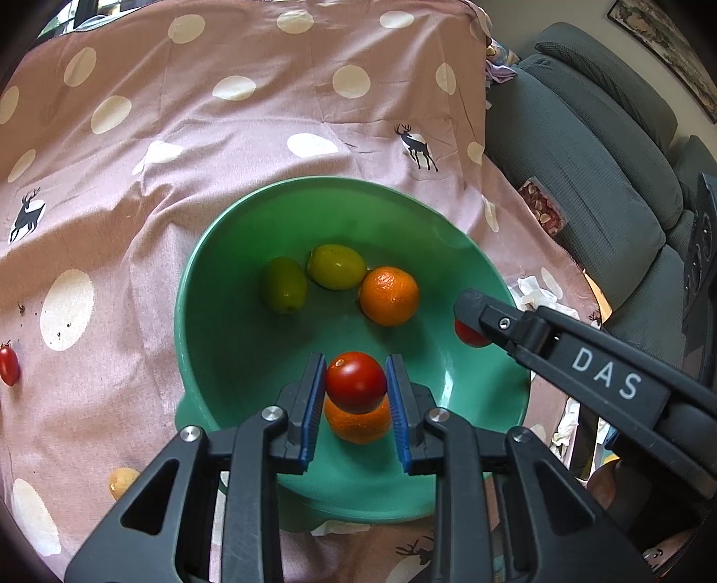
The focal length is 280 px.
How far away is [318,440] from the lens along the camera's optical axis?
0.497 feet

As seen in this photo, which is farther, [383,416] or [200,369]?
[383,416]

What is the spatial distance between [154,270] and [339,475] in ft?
0.584

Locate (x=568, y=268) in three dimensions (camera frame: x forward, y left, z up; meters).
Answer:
(0.442, -0.430, 0.050)

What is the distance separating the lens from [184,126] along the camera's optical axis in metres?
0.244

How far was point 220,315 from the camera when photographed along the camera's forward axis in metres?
0.141

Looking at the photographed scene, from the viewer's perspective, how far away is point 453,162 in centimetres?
44.3

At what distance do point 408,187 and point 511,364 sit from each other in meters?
0.265

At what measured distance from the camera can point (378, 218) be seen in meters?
0.207

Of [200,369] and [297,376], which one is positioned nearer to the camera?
[200,369]

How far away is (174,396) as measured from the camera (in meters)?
0.118

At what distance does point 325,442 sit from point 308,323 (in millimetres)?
84

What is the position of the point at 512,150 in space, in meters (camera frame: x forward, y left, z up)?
(0.485, -0.343, 0.320)

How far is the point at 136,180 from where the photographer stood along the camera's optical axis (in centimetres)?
16.1

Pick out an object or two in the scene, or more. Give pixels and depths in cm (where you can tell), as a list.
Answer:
- grey sofa (605, 157)
- small red tomato (9, 366)
- small yellow fruit (121, 482)
- green bowl (314, 184): 17.1 cm

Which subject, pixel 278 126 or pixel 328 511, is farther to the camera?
pixel 278 126

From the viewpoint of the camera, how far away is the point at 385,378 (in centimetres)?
12.2

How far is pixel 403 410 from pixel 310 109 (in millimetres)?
434
